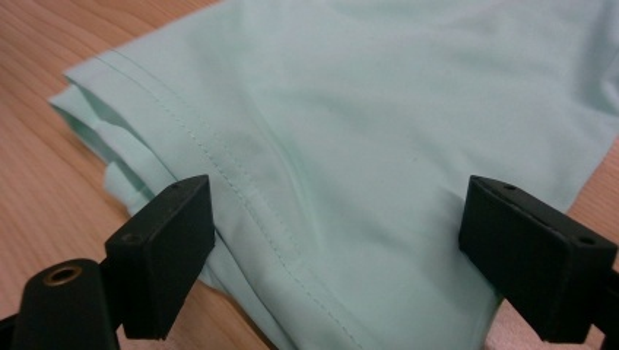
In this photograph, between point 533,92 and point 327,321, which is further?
point 533,92

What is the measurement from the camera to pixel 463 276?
87mm

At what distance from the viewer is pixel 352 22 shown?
161 mm

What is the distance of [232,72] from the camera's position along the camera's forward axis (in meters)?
0.13

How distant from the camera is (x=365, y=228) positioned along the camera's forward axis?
93mm

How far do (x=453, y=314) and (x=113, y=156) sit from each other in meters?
0.12

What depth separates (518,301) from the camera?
7.1cm

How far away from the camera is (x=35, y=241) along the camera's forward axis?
0.361 ft

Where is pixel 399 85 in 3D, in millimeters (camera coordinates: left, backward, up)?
(-37, -131, 37)

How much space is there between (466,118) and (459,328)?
0.247ft

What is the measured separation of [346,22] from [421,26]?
0.122 feet

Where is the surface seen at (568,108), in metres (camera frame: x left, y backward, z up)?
(-0.099, -0.121, 0.025)

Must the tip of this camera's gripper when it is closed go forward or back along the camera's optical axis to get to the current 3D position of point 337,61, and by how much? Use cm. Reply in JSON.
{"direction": "forward", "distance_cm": 2.9}

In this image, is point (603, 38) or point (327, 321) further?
point (603, 38)

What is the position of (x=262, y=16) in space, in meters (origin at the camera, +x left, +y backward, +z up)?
(0.024, -0.161, 0.080)

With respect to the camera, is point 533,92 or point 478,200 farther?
point 533,92

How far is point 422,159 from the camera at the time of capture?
0.351ft

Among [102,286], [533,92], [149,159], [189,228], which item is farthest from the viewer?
[533,92]

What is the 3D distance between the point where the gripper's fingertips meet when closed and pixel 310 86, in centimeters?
4.7

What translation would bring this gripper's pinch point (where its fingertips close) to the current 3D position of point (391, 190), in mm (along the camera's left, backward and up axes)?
(-17, 13, 2)

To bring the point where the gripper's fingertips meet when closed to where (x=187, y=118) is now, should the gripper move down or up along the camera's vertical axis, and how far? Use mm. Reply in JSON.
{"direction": "up", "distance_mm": 26}

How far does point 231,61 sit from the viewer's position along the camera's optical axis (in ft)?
0.45

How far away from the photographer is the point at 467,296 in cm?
8.4

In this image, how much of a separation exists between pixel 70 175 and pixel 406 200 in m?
0.13

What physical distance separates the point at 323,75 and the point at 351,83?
0.042 ft

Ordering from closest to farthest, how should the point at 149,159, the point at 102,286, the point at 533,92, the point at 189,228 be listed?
the point at 102,286
the point at 189,228
the point at 149,159
the point at 533,92
